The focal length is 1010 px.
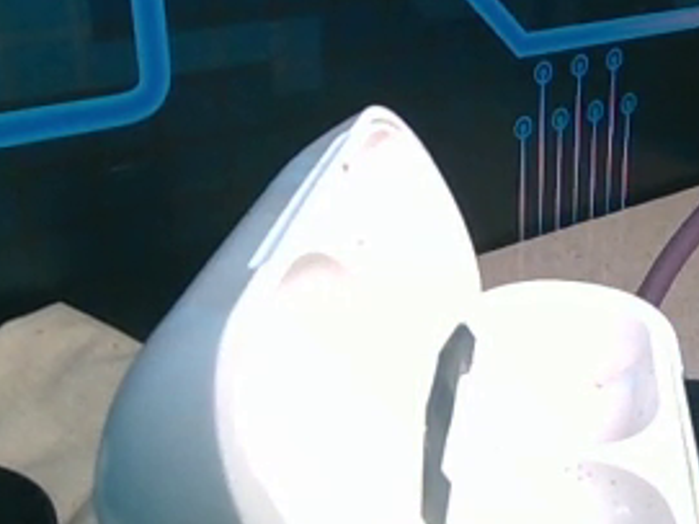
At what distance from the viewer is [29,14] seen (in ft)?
1.741

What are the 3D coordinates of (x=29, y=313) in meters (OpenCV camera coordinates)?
(-0.169, 0.026, 0.586)

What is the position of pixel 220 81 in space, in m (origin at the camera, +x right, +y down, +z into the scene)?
(-0.072, -0.105, 0.595)

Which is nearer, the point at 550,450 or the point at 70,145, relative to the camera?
the point at 550,450

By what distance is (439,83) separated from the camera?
67.5cm

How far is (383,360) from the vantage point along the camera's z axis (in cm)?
7.2

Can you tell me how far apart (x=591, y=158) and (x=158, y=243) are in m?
0.348

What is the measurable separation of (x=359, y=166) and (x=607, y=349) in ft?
0.102

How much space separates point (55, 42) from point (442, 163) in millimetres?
269

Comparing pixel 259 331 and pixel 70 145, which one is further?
pixel 70 145

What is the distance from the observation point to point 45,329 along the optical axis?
0.555 m

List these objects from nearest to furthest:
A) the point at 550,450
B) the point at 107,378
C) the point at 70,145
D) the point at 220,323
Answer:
1. the point at 220,323
2. the point at 550,450
3. the point at 107,378
4. the point at 70,145

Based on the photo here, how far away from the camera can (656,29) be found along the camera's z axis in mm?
766

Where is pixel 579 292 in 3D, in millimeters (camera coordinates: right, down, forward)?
(22, 3, 97)

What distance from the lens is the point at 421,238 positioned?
88 millimetres

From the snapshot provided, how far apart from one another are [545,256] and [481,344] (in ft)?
2.127

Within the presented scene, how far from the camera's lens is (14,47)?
20.99 inches

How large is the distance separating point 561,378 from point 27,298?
0.525 meters

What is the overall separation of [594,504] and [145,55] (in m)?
0.527

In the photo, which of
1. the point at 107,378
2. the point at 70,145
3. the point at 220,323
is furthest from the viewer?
the point at 70,145

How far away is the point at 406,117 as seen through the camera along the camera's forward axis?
2.198 ft

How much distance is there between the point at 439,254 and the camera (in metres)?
0.090
